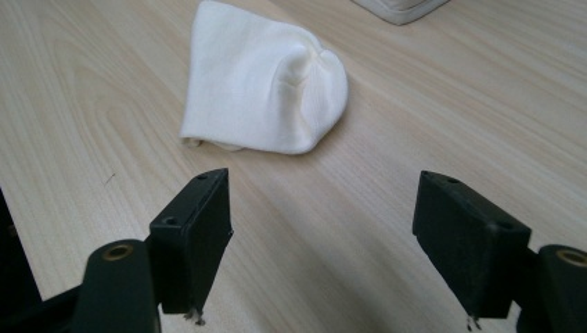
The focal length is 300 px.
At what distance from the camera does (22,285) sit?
0.145m

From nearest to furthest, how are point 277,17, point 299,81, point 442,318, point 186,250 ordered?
point 186,250 → point 442,318 → point 299,81 → point 277,17

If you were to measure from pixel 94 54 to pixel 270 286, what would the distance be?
199 millimetres

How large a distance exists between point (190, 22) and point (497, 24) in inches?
7.81

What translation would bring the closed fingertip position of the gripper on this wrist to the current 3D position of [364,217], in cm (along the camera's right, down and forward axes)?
(2.4, 1.6, 2.4)

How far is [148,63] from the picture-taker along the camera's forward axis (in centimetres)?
19.8

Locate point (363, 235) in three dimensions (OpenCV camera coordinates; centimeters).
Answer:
(3.1, 3.0, 13.2)

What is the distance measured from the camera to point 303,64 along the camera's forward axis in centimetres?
16.7

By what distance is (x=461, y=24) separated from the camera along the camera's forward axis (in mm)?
182

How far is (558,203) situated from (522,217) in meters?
0.017

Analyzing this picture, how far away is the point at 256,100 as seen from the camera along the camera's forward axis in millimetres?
153

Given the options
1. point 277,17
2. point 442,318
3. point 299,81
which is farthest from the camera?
point 277,17

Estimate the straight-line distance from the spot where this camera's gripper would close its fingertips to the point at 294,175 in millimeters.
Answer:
38

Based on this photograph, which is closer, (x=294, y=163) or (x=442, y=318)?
(x=442, y=318)

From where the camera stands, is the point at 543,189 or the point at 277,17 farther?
the point at 277,17

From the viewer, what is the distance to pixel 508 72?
0.533ft

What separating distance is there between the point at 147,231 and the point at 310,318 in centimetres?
8.7

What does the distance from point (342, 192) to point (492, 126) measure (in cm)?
8.2

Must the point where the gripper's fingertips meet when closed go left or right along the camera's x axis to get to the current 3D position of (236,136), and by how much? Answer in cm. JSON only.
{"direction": "left", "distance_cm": 3.7}

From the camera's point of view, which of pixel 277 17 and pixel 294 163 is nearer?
pixel 294 163

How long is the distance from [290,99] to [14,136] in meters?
0.171

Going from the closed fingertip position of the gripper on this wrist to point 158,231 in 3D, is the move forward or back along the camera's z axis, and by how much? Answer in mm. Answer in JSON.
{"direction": "back", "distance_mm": 47}

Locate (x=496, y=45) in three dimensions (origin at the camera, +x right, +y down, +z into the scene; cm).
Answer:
(11.7, -7.0, 17.2)

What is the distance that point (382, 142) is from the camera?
0.152 m

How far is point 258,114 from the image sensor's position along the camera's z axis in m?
0.150

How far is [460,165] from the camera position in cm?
14.2

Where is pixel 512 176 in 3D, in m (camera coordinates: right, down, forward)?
(0.100, 0.005, 0.136)
